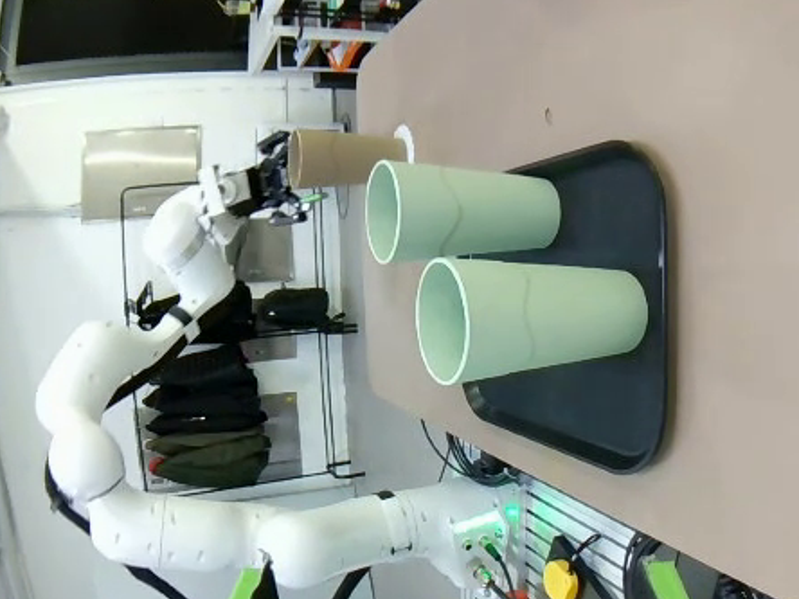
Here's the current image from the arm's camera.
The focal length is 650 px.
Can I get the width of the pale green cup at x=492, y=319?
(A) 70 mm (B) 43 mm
(A) 70 mm
